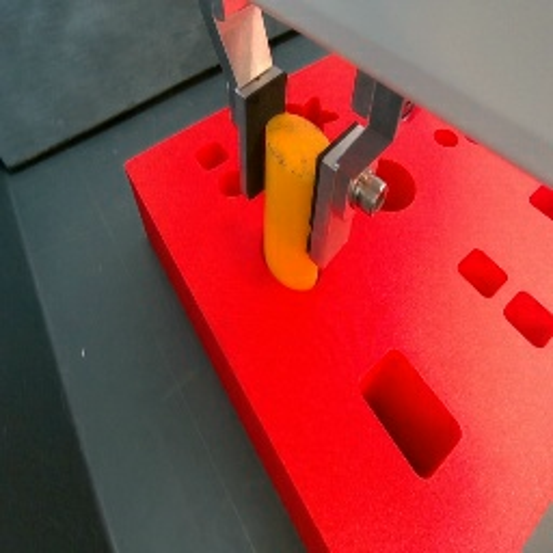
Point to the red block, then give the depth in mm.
x=385, y=303, 155 mm

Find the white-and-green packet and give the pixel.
white-and-green packet not visible

